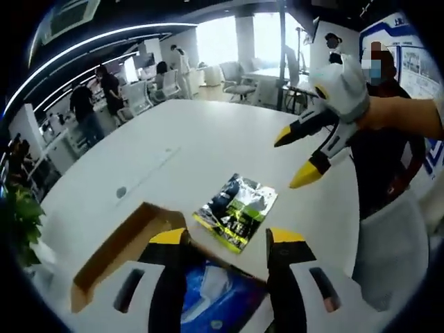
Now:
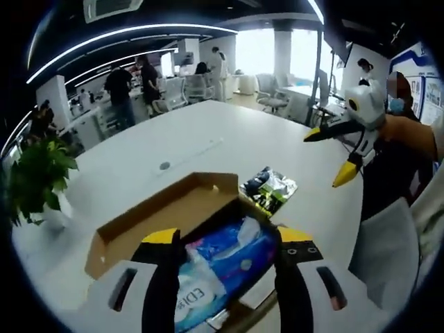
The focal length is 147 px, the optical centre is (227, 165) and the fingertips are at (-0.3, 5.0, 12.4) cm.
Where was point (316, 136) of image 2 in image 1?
[288, 137]
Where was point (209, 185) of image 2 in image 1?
[162, 218]
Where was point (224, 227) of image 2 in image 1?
[188, 272]
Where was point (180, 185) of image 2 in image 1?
[135, 218]
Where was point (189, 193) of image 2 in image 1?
[145, 227]
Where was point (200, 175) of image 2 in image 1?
[150, 205]
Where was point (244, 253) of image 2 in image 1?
[211, 313]
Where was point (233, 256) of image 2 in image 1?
[199, 317]
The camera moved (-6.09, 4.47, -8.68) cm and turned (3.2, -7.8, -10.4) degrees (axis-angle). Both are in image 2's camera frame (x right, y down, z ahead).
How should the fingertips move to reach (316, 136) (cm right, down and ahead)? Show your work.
Match in image 1: (288, 137)
Lens distortion: too large to triangulate
Estimated depth ≈ 25.9 cm
Right of the camera ≈ 18.5 cm
Down from the camera ≈ -6.0 cm
From the fingertips = (right, down, depth) - fingertips = (18.5, -6.0, 25.9) - (-0.3, 5.0, 12.4) = (18.8, -11.0, 13.5) cm
Between the fingers? no
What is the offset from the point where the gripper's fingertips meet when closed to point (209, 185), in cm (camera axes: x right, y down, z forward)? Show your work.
Match in image 1: (162, 218)
Lens distortion: too large to triangulate
Estimated depth ≈ 33.2 cm
Right of the camera = (x - centre x) * depth / focal length = (209 - 227) * 33.2 / 147 = -4.1 cm
Down from the camera = (y - centre y) * depth / focal length = (185 - 165) * 33.2 / 147 = 4.5 cm
From the fingertips = (right, down, depth) - fingertips = (-4.1, 4.5, 33.2) - (-0.3, 5.0, 12.4) = (-3.8, -0.5, 20.8) cm
Between the fingers? no
